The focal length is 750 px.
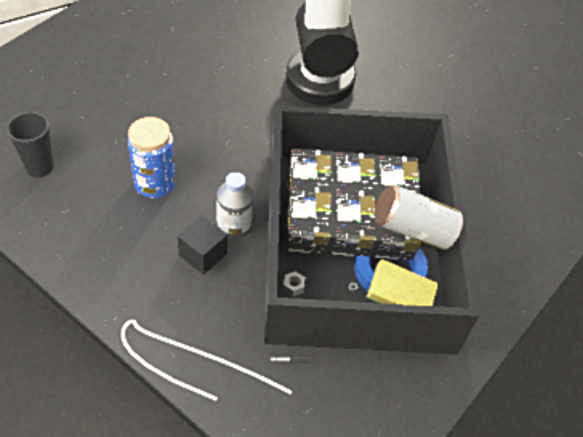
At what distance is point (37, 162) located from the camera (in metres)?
1.283

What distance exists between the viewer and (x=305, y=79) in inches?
57.99

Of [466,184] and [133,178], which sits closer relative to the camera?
[133,178]

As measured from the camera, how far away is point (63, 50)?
152.6 cm

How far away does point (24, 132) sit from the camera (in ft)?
4.239

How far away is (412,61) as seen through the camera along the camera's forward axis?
157.9cm

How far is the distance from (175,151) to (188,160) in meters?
0.034

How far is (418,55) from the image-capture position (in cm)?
159.3

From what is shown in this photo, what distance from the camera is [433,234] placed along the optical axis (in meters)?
1.143

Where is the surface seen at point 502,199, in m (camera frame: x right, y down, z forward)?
(0.377, -0.034, 1.370)

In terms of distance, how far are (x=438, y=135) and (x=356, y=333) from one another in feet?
1.348

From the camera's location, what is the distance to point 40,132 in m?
1.298

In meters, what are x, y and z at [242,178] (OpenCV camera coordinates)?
(-0.078, -0.064, 1.194)

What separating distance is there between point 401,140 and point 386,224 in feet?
0.900

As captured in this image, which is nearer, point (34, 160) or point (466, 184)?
point (34, 160)

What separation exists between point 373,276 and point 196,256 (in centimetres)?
28.5
